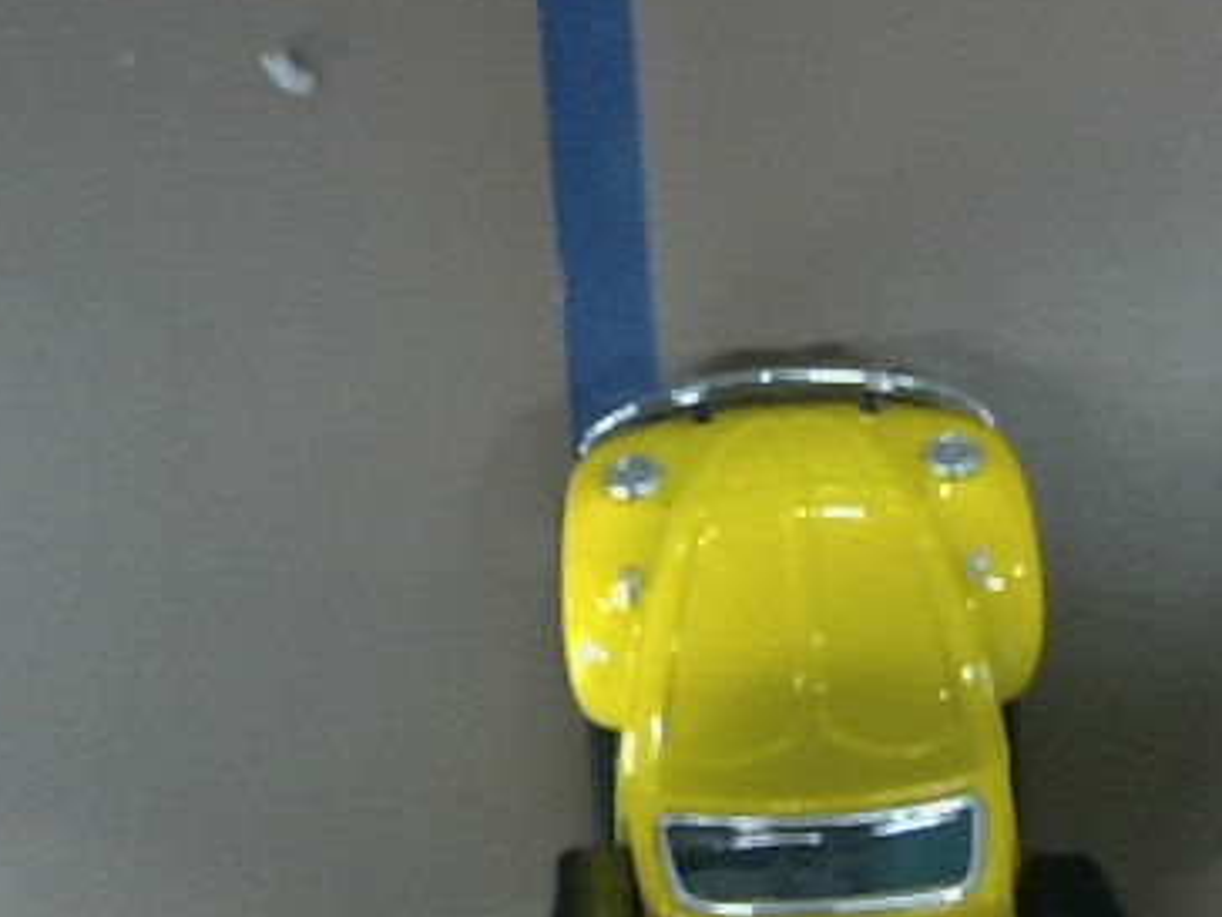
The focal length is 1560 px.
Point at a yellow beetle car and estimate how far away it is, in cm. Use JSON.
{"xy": [800, 542], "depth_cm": 14.8}
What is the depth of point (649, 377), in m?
0.169
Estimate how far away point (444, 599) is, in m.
0.172
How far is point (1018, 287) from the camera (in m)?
0.168
